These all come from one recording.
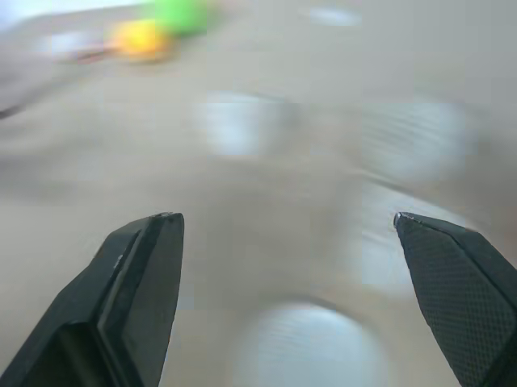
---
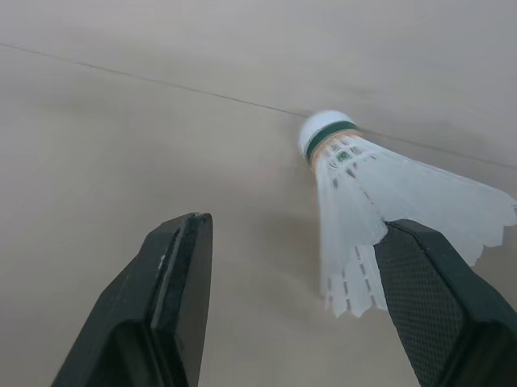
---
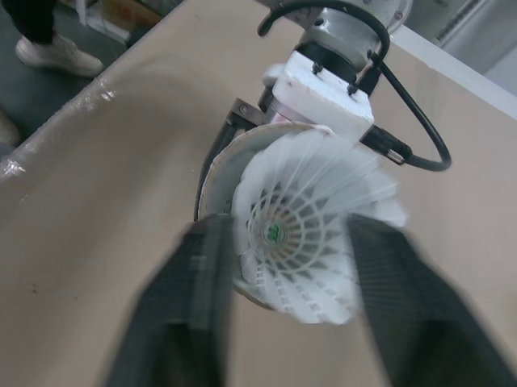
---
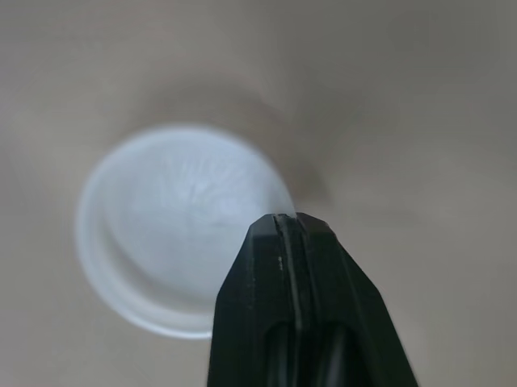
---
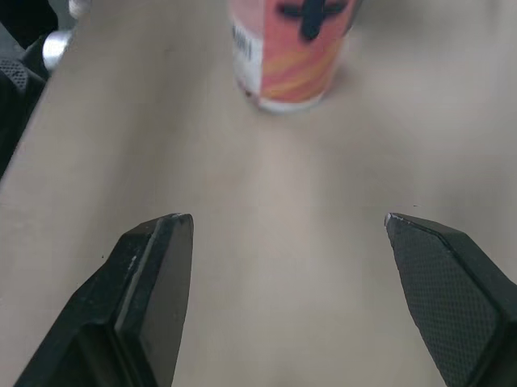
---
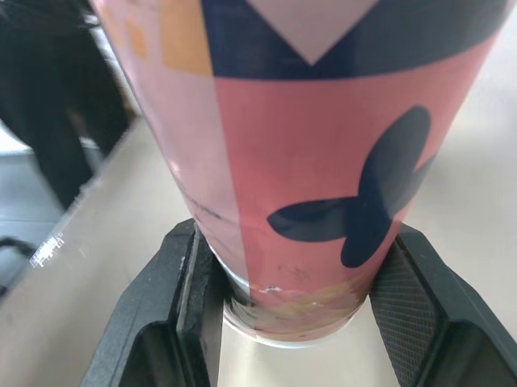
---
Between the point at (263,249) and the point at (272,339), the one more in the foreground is the point at (263,249).
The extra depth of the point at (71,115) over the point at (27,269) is 67 cm.
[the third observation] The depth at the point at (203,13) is 39 cm.
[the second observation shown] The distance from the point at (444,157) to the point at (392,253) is 9 cm.
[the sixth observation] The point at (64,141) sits 83 cm from the camera.
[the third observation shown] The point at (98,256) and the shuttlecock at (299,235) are 14 cm apart.
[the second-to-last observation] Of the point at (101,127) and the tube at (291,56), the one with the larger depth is the point at (101,127).
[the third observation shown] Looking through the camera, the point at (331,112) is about 13 cm away.
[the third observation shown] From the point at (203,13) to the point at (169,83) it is 14 cm.
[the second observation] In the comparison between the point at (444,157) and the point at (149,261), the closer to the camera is the point at (149,261).
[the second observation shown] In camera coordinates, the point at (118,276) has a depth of 6 cm.
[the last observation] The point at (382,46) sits 4 cm from the camera.
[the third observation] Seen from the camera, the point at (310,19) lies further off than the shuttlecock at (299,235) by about 7 cm.
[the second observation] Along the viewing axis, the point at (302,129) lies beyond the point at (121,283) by 8 cm.
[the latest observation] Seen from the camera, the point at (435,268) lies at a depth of 6 cm.
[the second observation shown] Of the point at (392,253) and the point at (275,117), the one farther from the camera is the point at (275,117).
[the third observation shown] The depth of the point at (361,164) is 12 cm.
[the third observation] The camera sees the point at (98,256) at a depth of 20 cm.
